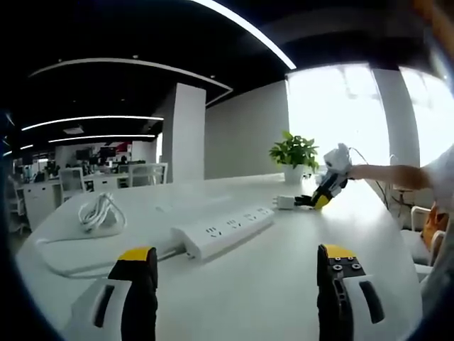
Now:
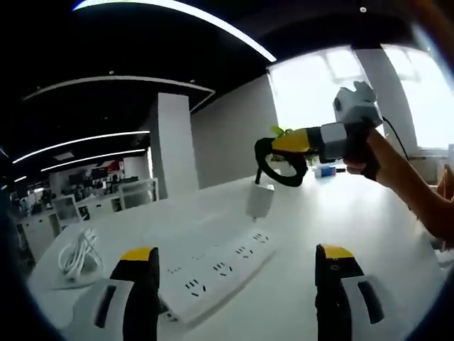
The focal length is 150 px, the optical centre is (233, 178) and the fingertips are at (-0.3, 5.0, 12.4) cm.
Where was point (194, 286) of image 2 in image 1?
[212, 231]
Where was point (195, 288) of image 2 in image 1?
[214, 233]
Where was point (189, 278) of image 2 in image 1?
[209, 226]
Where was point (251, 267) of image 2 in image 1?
[250, 230]
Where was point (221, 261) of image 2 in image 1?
[233, 219]
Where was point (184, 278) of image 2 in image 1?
[205, 226]
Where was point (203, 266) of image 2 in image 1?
[220, 220]
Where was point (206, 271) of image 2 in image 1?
[222, 223]
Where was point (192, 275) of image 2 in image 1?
[211, 225]
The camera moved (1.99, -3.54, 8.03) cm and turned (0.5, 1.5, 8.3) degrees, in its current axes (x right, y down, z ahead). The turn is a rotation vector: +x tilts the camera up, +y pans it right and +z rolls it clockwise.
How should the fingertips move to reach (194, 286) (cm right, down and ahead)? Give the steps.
In image 1: (212, 231)
Lens distortion: too large to triangulate
Depth ≈ 13.3 cm
Right of the camera ≈ -4.5 cm
Down from the camera ≈ 12.2 cm
Offset = (right, down, depth) - fingertips = (-4.5, 12.2, 13.3) - (-0.3, 5.0, 12.4) = (-4.2, 7.2, 0.9) cm
Is that point where the fingertips would close? no
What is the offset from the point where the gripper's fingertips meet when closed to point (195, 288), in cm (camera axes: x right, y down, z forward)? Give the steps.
In image 1: (214, 233)
Lens distortion: too large to triangulate
Depth ≈ 13.1 cm
Right of the camera ≈ -4.3 cm
Down from the camera ≈ 12.3 cm
Offset = (right, down, depth) - fingertips = (-4.3, 12.3, 13.1) - (-0.3, 5.0, 12.4) = (-4.0, 7.3, 0.7) cm
Is that point where the fingertips would close? no
